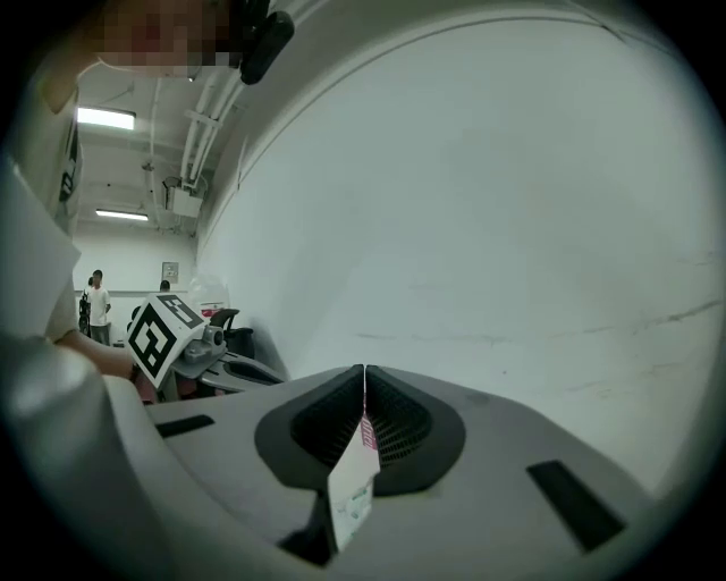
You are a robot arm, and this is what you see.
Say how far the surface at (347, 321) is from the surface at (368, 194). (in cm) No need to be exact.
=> 34 centimetres.
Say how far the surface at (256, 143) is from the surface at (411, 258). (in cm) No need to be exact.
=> 160 centimetres.
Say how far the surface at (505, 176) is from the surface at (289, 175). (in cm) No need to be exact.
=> 77 centimetres.
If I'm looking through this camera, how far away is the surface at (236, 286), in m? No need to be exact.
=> 1.02 metres.
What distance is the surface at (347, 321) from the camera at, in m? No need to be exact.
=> 0.45 metres.
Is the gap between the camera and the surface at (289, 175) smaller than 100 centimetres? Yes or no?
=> Yes.
